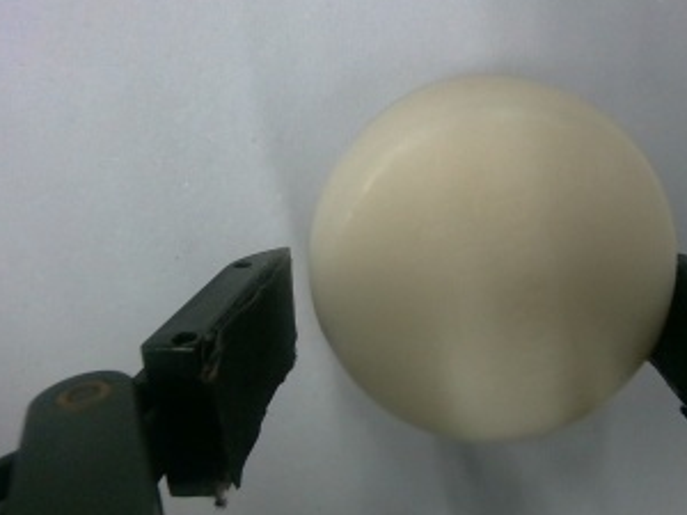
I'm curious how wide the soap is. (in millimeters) 62
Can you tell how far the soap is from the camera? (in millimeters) 81
